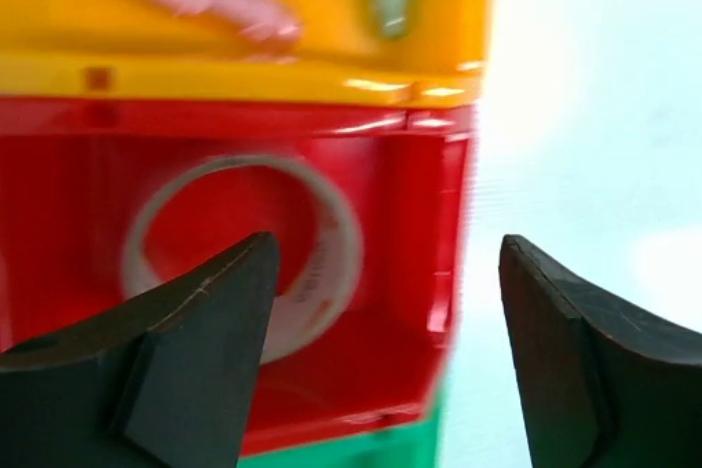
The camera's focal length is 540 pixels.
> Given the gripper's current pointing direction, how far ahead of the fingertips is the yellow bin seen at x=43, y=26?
80 millimetres
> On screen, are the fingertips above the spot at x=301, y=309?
yes
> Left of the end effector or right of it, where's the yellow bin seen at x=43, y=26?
left
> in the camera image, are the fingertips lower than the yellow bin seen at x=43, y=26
yes
